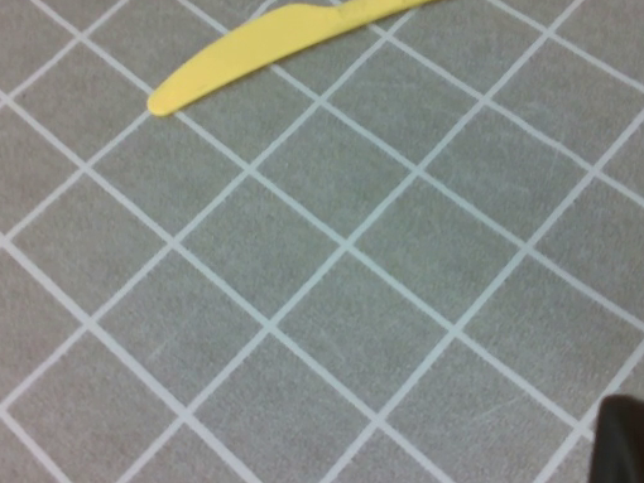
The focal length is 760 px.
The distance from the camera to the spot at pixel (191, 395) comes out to 25.5cm.
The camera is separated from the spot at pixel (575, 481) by 23.2cm.
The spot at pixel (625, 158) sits 27.6cm from the camera.
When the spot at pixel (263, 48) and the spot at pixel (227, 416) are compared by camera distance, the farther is the spot at pixel (263, 48).
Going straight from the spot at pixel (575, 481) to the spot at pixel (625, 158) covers 11.7cm.
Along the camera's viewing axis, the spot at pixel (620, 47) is 29.6cm out.
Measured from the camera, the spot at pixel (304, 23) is 30.8cm away.
